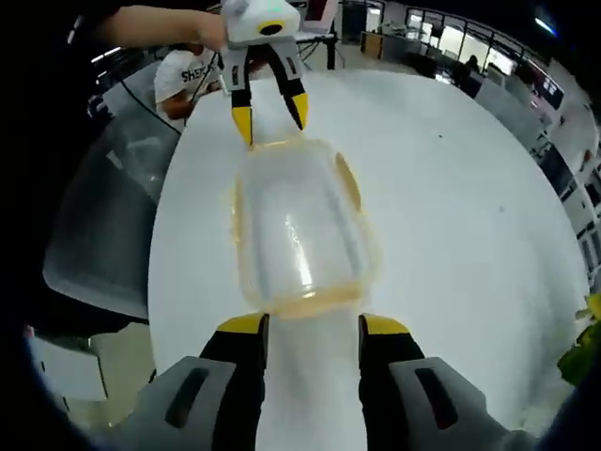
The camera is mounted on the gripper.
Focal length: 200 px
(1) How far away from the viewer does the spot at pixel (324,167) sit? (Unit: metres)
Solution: 0.296 metres
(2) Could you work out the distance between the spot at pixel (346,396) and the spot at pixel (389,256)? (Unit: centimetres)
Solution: 16.7 centimetres
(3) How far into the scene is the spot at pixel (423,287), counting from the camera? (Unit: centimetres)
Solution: 19.9 centimetres
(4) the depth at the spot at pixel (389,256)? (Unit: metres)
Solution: 0.221 metres
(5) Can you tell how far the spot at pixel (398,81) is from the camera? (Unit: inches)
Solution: 21.2 inches
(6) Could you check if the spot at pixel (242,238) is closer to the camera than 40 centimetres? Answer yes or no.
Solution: Yes
